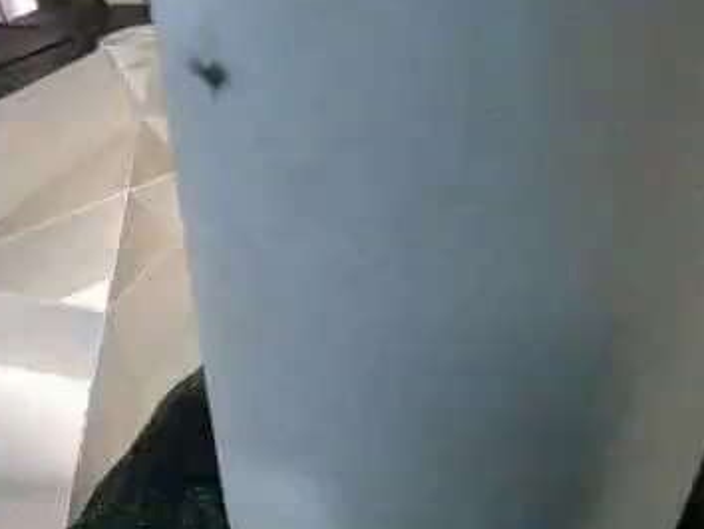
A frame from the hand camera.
Question: How far away from the viewer does point [637, 508] sit in cm? Number only.
Answer: 5.9

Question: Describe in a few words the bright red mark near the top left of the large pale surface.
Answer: The mark is dark, not red.

Question: the depth at point [569, 456] in cm? Number only.
Answer: 5.3

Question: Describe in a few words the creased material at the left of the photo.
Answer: Cream or beige, paper-like sheet with creases

Question: depth from camera for the spot at [518, 235]
[cm] Number only.
Answer: 4.5

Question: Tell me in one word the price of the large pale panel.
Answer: Unknown

